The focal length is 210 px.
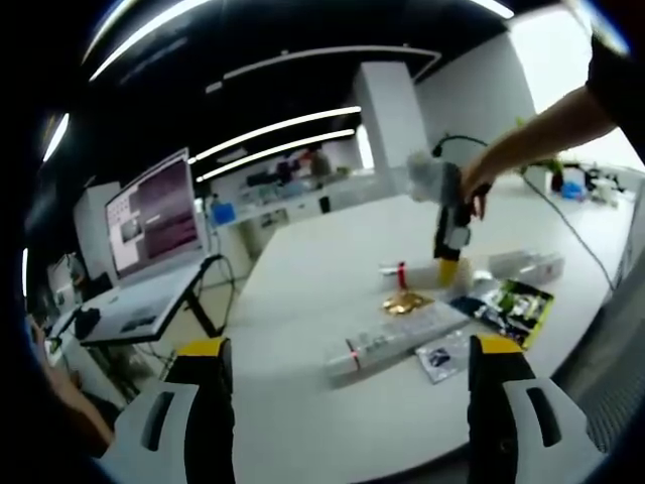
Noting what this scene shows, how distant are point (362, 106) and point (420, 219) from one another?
2.684m

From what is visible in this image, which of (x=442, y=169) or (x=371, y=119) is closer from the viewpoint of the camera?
(x=442, y=169)

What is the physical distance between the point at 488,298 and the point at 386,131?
8.904 feet

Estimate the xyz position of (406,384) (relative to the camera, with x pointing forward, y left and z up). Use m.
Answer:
(0.186, -0.067, -0.145)

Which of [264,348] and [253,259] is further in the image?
[253,259]

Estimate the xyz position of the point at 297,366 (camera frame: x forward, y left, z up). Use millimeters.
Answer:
(246, 59, -155)

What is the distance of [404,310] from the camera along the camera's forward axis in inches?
11.96

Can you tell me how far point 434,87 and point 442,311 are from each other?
356.8 centimetres

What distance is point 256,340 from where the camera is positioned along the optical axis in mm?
311

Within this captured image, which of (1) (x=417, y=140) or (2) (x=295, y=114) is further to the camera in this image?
(2) (x=295, y=114)

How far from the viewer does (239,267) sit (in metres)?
2.502

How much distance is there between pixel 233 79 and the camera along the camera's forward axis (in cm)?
200.1

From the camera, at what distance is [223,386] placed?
6.5 centimetres

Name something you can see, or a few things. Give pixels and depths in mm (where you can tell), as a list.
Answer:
- green-black packet (514, 303): 227 mm
- small sachet (440, 358): 202 mm
- clear box (524, 264)
- gold foil sachet (406, 301): 319 mm
- long white tube (388, 343): 222 mm
- open laptop (151, 217)

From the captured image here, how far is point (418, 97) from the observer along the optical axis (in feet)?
9.160

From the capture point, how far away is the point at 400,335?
0.229 metres

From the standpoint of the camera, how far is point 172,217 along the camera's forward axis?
34.8 cm

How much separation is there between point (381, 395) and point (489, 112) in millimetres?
3027
